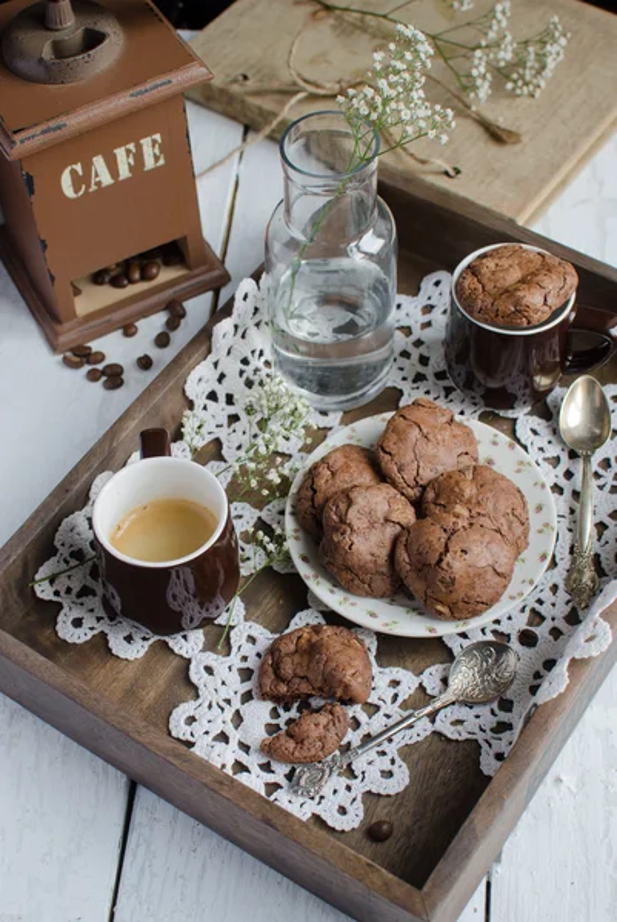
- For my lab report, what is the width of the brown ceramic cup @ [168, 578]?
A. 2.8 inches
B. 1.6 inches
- A. 2.8 inches
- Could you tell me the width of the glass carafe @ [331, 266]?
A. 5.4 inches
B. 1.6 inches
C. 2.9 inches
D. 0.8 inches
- C. 2.9 inches
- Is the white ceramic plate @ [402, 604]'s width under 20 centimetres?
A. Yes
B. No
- A. Yes
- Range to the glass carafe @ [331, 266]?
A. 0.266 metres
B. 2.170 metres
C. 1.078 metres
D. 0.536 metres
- C. 1.078 metres
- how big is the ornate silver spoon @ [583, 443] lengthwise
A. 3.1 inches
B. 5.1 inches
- B. 5.1 inches
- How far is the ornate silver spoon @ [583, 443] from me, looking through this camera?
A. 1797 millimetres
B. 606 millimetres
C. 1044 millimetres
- C. 1044 millimetres
